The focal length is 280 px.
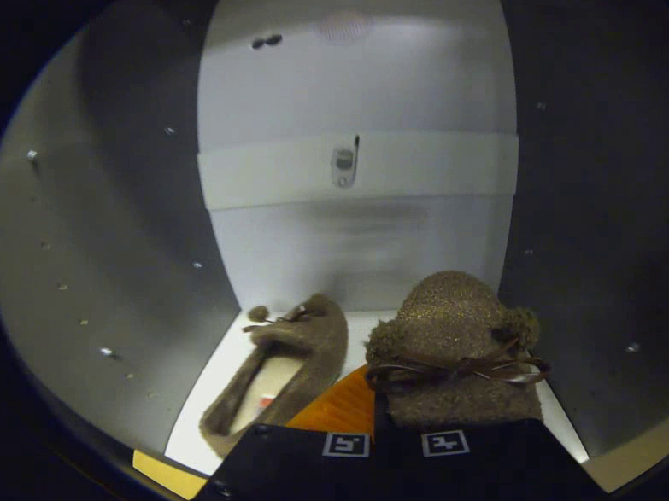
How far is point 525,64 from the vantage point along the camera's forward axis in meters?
0.15

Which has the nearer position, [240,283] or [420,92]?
[420,92]

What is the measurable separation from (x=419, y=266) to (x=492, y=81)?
241 millimetres

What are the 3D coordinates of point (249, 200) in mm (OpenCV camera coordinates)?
(-93, -59, 285)

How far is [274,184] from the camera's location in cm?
27.3

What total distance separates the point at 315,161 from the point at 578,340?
0.29 metres

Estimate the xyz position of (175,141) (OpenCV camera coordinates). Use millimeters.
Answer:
(-167, -119, 228)

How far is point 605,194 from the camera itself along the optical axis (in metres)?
0.11

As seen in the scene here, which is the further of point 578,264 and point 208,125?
point 208,125

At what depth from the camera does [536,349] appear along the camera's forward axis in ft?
0.67

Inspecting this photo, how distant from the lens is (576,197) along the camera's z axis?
142mm

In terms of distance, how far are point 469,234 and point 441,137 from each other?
0.392 feet

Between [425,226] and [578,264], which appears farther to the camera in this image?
[425,226]

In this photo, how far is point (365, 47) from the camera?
19.6cm

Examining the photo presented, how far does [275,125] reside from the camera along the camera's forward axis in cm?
24.4

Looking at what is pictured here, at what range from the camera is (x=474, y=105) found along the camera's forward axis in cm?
20.5

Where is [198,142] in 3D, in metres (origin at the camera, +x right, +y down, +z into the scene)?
(-0.156, -0.129, 0.260)

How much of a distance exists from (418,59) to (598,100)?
168 millimetres

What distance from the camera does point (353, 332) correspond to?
12.14 inches

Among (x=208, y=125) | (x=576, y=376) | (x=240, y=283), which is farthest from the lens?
(x=240, y=283)

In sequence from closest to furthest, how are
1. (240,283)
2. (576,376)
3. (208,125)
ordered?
(576,376) → (208,125) → (240,283)

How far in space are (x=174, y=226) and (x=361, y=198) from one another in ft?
0.63

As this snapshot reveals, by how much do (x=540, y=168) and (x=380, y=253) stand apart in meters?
0.19
